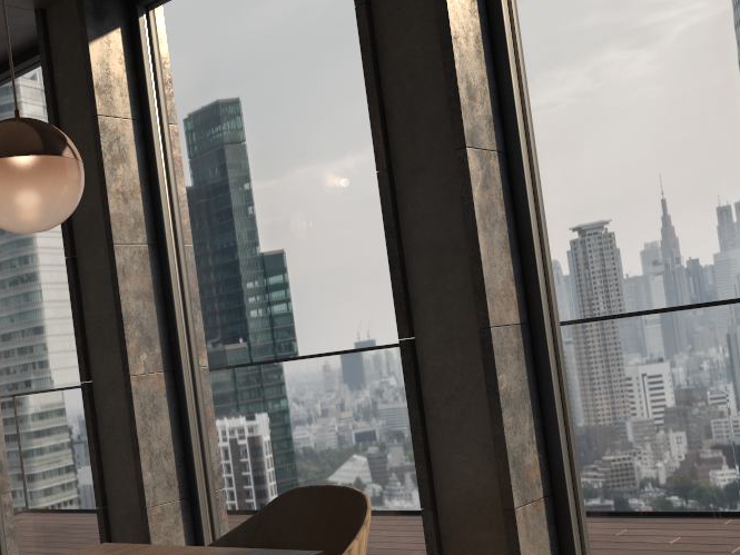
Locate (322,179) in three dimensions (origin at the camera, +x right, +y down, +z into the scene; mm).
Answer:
(-197, -401, 4062)

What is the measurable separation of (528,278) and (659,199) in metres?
0.52

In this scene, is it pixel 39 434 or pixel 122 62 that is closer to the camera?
pixel 122 62

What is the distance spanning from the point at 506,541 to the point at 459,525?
0.68ft

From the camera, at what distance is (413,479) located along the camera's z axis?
3.81m

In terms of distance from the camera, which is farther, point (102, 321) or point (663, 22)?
point (102, 321)

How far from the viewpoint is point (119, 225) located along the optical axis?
14.7 feet

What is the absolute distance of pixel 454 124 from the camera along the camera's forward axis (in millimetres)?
3303

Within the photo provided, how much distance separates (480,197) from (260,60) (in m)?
1.44

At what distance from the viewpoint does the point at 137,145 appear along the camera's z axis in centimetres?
465

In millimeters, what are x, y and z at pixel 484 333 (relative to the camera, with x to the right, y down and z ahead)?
(378, 185, 3248)

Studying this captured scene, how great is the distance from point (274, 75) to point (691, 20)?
5.86 feet

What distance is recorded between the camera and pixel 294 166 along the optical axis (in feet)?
13.6

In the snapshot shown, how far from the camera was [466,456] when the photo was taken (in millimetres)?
3336

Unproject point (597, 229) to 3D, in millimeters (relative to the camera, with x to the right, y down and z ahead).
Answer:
(759, -159, 3316)

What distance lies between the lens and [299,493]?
267 cm

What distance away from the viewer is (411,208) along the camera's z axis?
11.3 ft

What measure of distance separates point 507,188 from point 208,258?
1.62 m

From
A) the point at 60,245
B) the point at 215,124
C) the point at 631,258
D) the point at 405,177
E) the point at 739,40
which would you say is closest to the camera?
the point at 739,40

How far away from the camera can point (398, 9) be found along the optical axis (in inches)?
137

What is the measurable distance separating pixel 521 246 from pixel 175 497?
2106mm

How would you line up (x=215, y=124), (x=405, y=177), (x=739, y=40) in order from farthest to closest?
(x=215, y=124) → (x=405, y=177) → (x=739, y=40)

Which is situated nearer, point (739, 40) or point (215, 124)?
point (739, 40)
